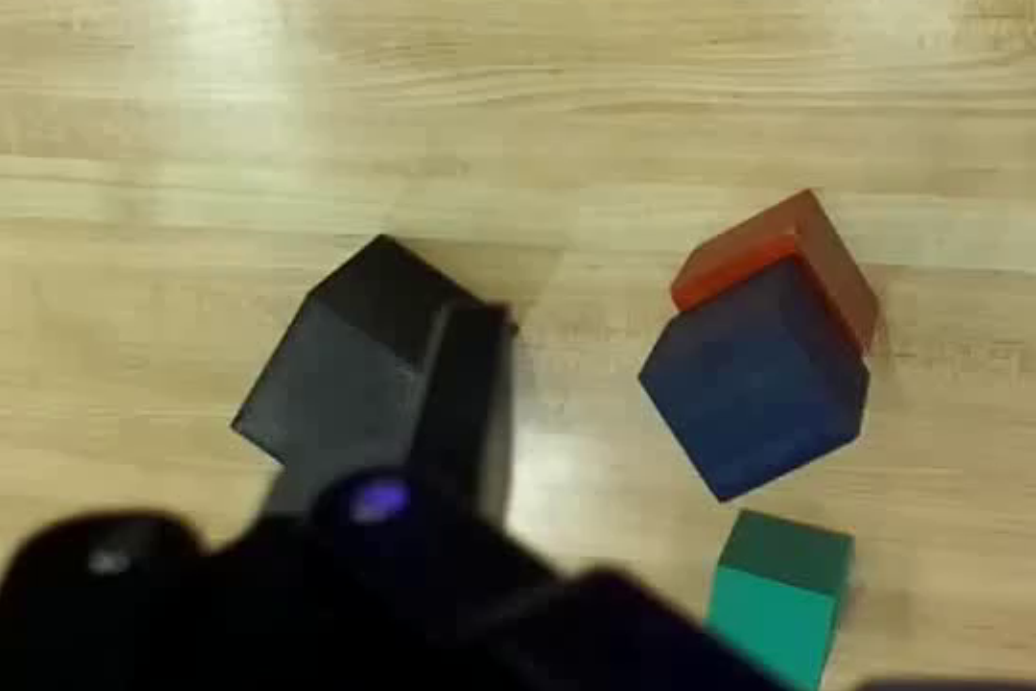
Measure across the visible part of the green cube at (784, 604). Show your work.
Real span: about 4.6 cm
Edges: (714, 585), (837, 619)
Span in the image = sqrt((837 - 714)^2 + (619 - 585)^2) = 128 px
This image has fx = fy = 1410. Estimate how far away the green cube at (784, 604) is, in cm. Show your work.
Distance from the camera = focal length * real span / span in the image = 1410 * 4.6 / 128 = 50.7 cm
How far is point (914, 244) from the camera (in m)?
0.504
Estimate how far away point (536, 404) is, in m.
0.559
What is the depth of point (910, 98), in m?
0.490
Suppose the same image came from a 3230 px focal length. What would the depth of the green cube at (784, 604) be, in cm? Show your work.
Distance from the camera = focal length * real span / span in the image = 3230 * 4.6 / 128 = 116.1 cm
